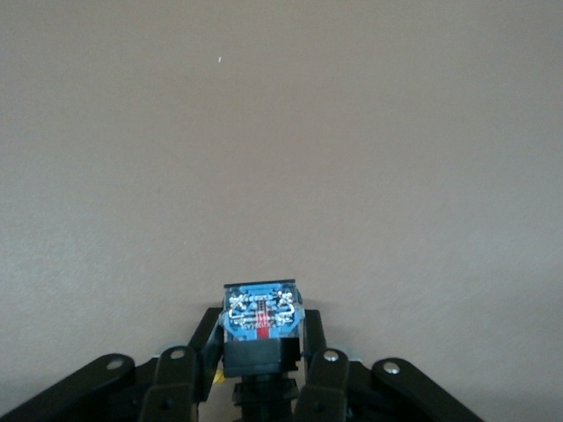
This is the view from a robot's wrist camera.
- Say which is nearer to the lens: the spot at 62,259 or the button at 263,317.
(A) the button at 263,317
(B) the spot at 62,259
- (A)
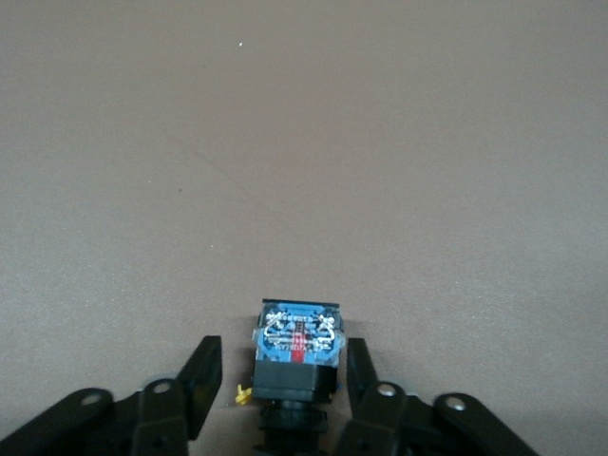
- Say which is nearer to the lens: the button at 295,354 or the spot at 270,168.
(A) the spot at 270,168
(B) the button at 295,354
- (B)
